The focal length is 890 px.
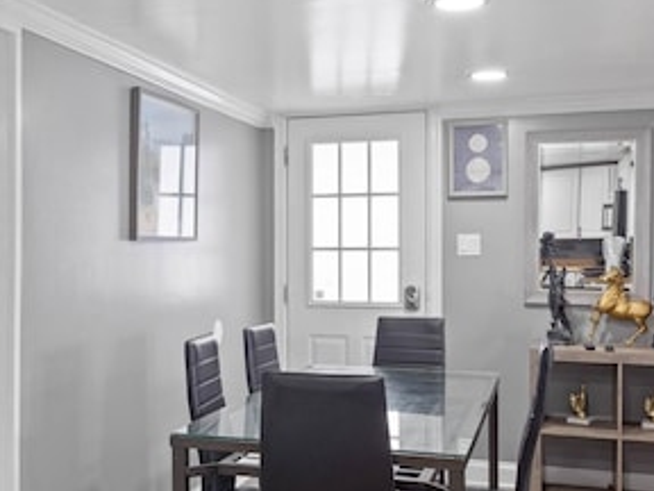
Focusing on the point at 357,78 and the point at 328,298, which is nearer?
the point at 357,78

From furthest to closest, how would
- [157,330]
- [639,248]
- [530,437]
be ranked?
[639,248] > [157,330] > [530,437]

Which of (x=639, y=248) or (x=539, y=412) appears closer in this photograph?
(x=539, y=412)

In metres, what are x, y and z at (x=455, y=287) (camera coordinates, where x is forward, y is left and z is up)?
(5.21, -0.72, -0.24)

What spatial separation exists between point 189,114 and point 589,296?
2386 millimetres

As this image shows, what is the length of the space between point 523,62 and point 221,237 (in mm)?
1748

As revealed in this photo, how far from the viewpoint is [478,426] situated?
9.18 ft

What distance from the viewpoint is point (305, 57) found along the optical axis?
12.5ft

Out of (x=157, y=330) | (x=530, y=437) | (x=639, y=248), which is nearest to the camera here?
(x=530, y=437)

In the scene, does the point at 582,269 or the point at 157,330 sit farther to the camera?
the point at 582,269

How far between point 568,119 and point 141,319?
2655 millimetres

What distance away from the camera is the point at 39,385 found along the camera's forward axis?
3.02 m

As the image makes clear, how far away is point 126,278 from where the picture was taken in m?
3.65

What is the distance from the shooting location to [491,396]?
3477 mm

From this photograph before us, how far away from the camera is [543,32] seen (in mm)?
3507

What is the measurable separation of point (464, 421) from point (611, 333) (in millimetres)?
2392

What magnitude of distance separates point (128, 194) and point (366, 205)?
6.44 ft

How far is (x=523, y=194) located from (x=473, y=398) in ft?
6.74

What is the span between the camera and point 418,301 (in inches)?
205

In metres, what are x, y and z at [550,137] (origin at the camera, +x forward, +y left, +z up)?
(5.09, -1.20, 0.58)

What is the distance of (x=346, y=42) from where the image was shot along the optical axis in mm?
3528

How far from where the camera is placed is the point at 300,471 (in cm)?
229

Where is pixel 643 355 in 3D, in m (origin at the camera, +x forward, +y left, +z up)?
(4.62, -1.55, -0.55)
